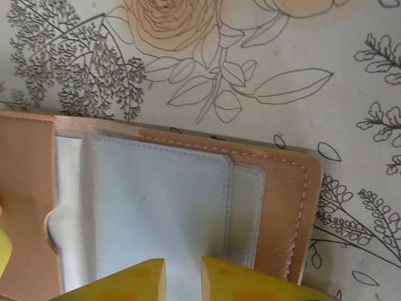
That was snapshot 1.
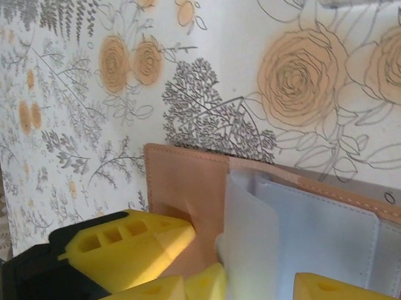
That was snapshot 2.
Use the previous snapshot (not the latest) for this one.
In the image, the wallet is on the left.
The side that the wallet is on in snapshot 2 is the right.
